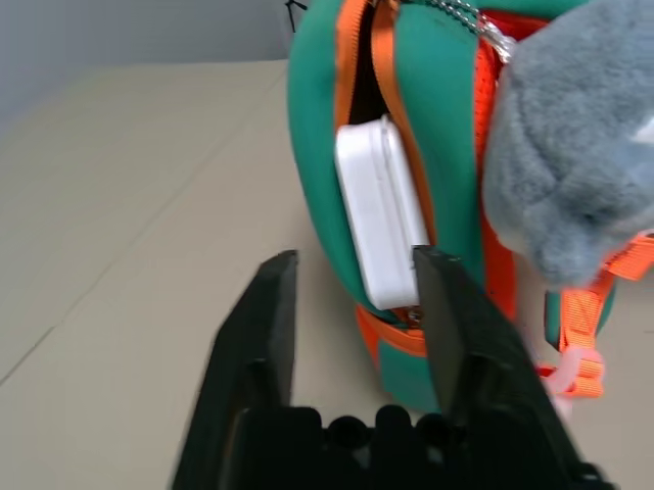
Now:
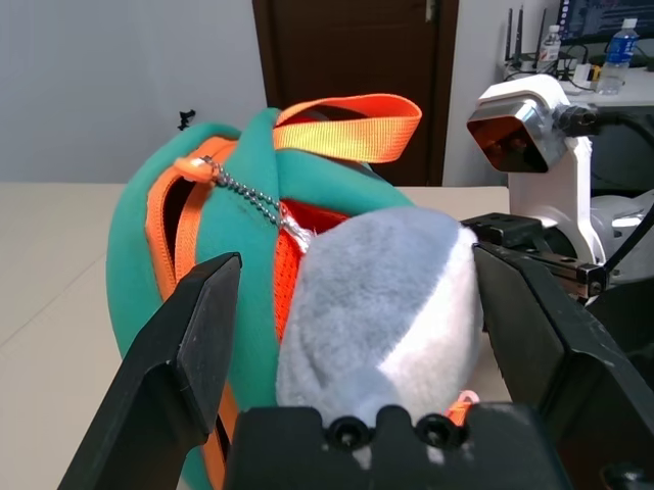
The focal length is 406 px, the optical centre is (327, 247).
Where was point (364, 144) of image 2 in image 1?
out of view
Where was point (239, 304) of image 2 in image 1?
[438, 117]
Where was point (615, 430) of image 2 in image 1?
on the gripper
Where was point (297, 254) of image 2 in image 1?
[498, 65]
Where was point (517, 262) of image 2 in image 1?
on the gripper
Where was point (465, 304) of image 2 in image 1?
out of view
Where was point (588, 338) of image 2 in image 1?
on the gripper
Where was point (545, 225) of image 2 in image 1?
out of view
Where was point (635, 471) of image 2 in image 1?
on the gripper
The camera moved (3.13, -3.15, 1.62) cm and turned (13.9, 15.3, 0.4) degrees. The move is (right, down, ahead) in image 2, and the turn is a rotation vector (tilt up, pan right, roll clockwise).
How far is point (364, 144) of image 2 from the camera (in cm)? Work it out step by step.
Same point in image 1: out of view, so can't triangulate
Depth by eye ~ 19.0 cm
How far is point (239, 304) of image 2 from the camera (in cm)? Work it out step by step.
Same point in image 1: (438, 117)
Lens distortion: small
Without the rotation = (438, 117) rotated by (-13.9, -15.3, -0.4) degrees = (324, 222)
Parallax in x = 324 - 239 = 85 px
Pixels from centre = 324 - 327 = -3 px
Depth = (focal length * move right - pixels from centre * move ahead) / parallax = (406 * 3.13 - (-3) * 1.62) / 85 = (1270.78 - (-4.86)) / 85 = 1275.64 / 85 = 15.0 cm
